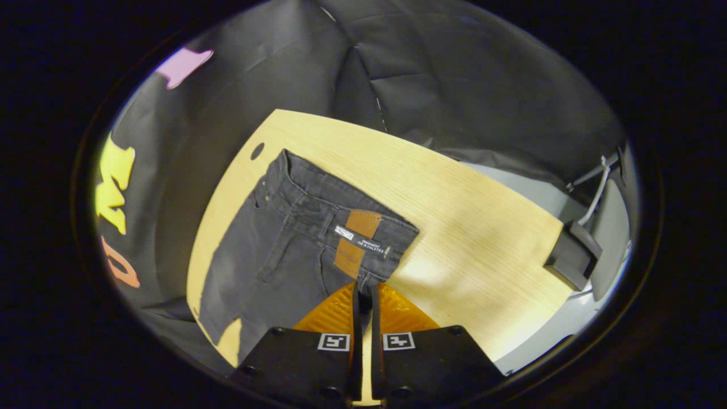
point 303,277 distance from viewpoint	179 mm
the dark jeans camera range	201 mm
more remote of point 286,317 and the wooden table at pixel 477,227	Point 286,317
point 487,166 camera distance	727 mm
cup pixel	No cup in this image
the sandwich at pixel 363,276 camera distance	Can't see any sandwich
